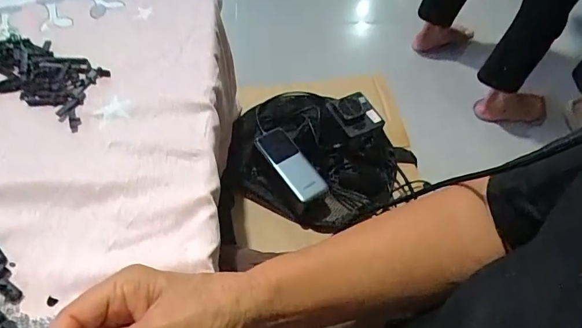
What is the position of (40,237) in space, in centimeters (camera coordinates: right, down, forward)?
(-20.0, 5.8, 34.5)

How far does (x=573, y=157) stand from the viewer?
0.270 m

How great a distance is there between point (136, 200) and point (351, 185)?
1.228 feet

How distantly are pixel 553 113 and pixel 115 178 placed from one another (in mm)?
1185

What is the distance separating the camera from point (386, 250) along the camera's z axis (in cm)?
32.9

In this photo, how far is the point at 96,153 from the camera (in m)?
0.389

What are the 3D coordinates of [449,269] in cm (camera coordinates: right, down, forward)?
(11.9, 7.9, 32.5)

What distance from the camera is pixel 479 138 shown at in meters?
1.378

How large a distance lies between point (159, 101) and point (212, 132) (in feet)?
0.210

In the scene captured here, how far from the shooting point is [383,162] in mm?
681

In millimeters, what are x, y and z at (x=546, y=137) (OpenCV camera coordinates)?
(714, -73, 1209)

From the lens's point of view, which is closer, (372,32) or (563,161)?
(563,161)

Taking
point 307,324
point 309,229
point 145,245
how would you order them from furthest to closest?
point 309,229 → point 145,245 → point 307,324

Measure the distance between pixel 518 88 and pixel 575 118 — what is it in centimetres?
21.8

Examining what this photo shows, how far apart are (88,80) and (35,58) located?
6.3 centimetres

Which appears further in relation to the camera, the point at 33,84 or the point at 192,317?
the point at 33,84

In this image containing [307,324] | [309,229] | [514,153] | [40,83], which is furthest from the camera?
[514,153]

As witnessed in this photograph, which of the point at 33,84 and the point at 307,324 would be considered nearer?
the point at 307,324

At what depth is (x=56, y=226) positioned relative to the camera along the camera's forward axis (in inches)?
13.84

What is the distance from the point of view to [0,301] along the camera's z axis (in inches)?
12.56

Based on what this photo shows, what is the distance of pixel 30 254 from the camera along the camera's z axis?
33.8 cm

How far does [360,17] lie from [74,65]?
1113mm

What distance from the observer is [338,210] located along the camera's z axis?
0.654 m
